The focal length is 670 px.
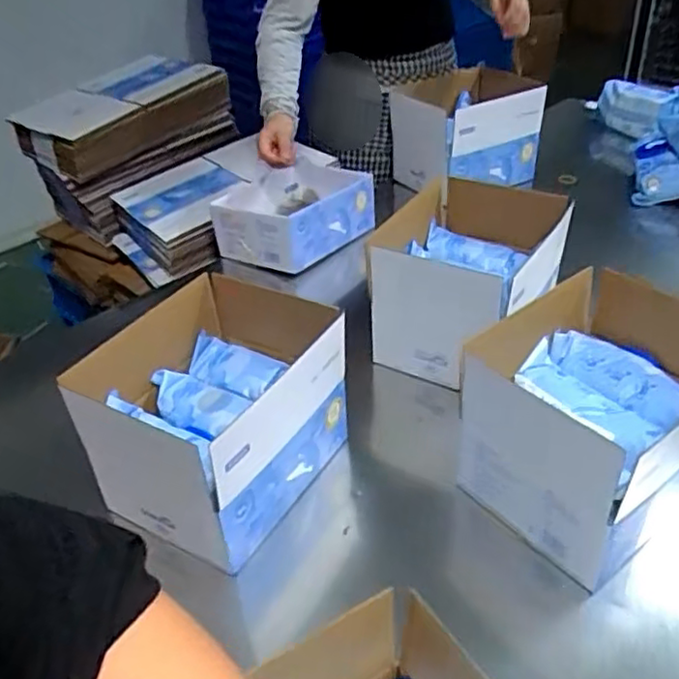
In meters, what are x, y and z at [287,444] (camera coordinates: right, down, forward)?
(-0.057, 0.115, 0.738)

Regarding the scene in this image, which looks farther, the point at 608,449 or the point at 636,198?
the point at 636,198

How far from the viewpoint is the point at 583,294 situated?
811mm

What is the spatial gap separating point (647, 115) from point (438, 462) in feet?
3.676

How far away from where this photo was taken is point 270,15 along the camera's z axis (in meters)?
1.390

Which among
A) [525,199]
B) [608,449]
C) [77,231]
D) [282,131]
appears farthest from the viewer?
[77,231]

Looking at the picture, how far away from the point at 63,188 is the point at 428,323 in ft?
3.263

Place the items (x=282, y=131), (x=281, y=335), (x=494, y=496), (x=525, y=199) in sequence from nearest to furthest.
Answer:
(x=494, y=496), (x=281, y=335), (x=525, y=199), (x=282, y=131)

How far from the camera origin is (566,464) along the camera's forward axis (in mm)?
641

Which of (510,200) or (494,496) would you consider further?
(510,200)

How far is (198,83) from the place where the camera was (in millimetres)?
1636

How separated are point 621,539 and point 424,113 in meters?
0.951

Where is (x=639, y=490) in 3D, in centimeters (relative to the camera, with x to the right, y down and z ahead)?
(28.6, 14.4, 64.4)

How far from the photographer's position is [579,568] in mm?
700

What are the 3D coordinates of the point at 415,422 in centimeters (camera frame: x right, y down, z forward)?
(11.0, 12.0, 97.3)

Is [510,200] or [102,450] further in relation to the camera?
[510,200]

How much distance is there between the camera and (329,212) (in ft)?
4.120

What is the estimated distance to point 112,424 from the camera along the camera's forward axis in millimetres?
673

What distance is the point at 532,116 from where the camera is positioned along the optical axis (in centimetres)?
136.8

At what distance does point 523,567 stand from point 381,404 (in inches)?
13.16

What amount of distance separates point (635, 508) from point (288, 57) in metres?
1.055

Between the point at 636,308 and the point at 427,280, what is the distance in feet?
0.836

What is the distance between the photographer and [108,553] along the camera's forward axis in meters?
0.334
